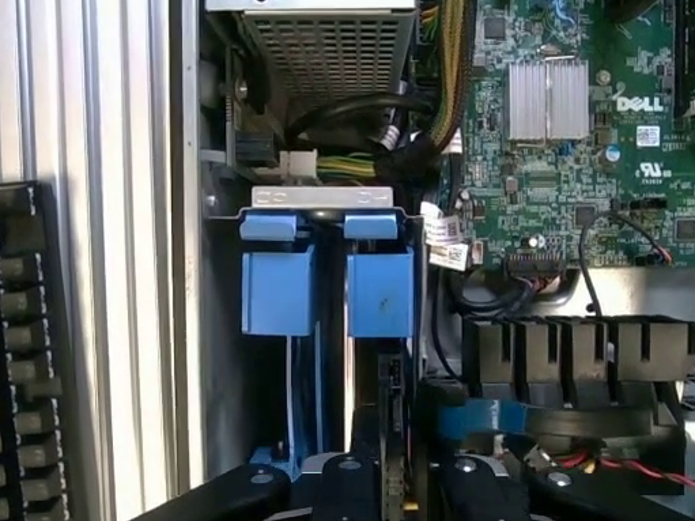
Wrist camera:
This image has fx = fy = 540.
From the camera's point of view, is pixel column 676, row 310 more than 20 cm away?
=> Yes.
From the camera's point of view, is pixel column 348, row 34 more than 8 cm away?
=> Yes.
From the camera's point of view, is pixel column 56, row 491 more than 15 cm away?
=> Yes.
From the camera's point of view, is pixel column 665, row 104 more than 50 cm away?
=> No.
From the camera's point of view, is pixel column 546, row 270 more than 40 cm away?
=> No.
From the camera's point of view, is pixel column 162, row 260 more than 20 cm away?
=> Yes.
